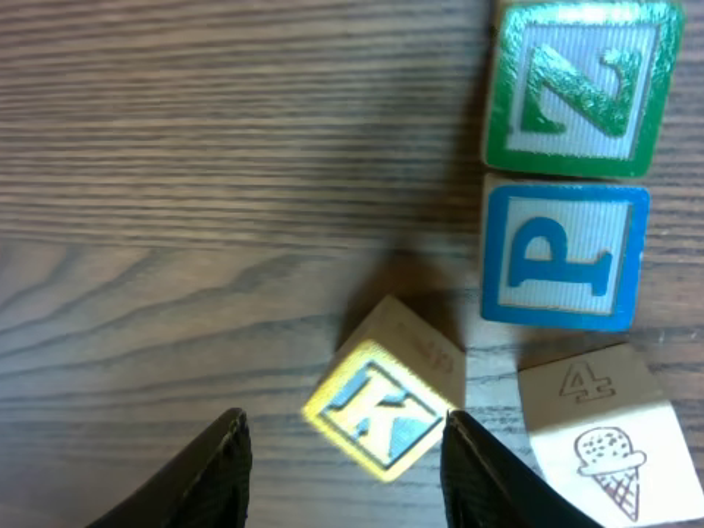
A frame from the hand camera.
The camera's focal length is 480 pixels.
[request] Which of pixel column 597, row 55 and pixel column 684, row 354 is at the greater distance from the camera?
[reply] pixel column 684, row 354
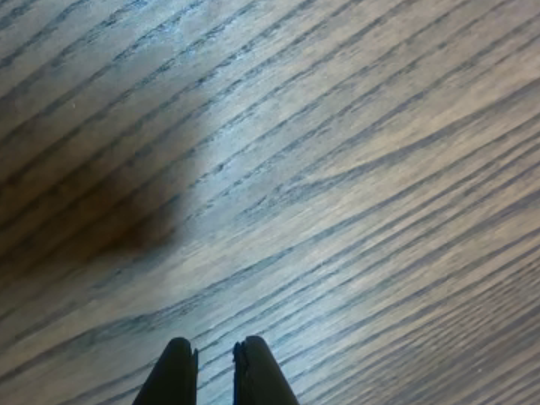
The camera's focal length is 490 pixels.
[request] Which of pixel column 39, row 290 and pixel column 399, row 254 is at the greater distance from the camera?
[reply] pixel column 399, row 254
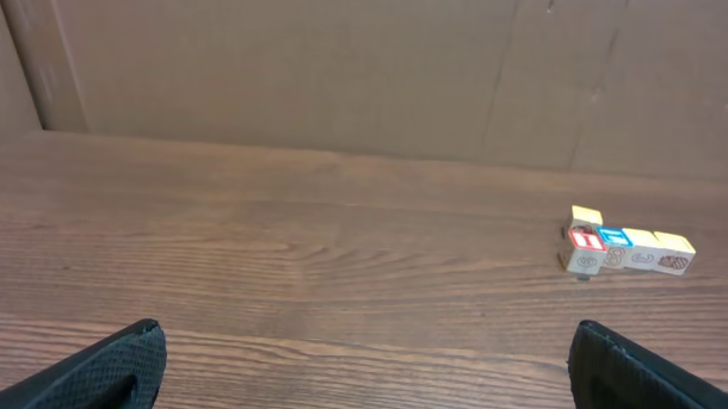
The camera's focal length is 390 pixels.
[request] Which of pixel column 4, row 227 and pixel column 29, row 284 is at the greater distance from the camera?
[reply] pixel column 4, row 227
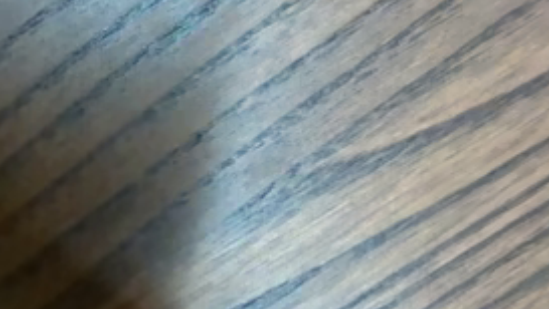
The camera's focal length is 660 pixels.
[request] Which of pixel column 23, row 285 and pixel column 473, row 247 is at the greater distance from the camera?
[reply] pixel column 473, row 247
